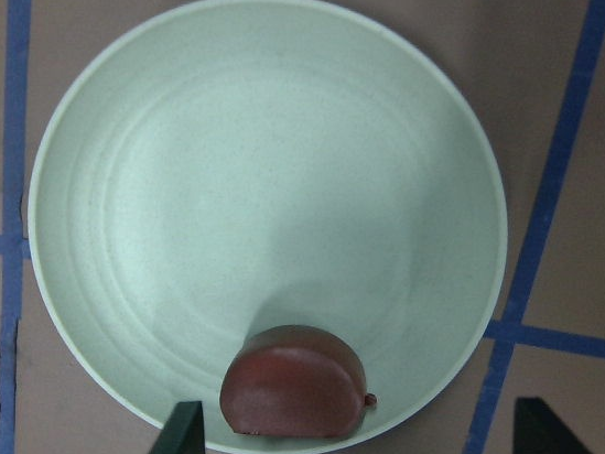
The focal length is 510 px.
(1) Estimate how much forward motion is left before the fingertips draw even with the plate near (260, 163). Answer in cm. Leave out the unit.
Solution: 7.6
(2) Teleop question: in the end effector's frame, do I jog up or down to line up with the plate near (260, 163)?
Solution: up
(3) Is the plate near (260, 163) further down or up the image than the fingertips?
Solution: up
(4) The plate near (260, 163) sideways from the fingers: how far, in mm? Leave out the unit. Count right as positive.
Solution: -37
